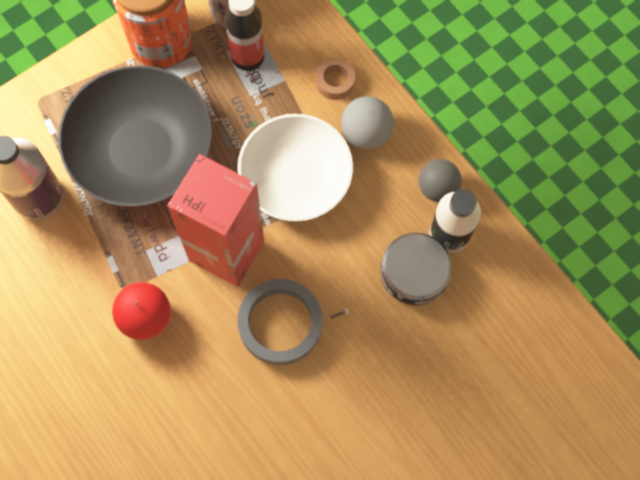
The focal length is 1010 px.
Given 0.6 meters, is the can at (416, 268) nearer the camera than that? no
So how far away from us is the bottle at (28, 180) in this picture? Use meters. 1.15 meters
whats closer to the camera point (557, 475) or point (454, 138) point (557, 475)
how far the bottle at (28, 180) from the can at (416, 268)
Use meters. 0.47 meters
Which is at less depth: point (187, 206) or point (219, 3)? point (187, 206)
